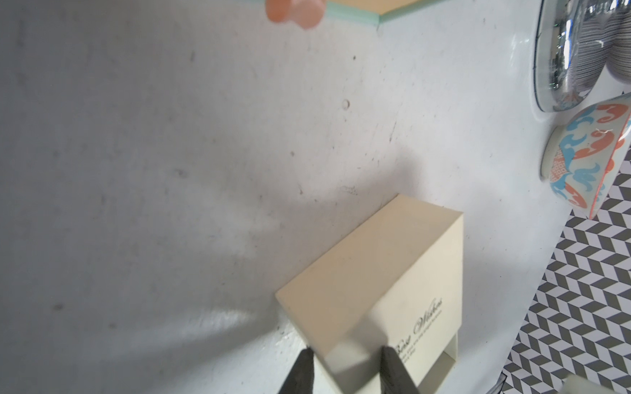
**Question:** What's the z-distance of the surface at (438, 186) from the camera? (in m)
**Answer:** 0.153 meters

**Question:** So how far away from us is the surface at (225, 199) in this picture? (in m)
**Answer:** 0.077 meters

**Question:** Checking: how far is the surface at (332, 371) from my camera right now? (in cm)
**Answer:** 7.7 centimeters

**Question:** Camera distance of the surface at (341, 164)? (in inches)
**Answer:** 3.9 inches

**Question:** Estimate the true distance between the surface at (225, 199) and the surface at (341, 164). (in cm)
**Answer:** 4.7 centimeters

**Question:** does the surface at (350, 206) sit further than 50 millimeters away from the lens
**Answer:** yes

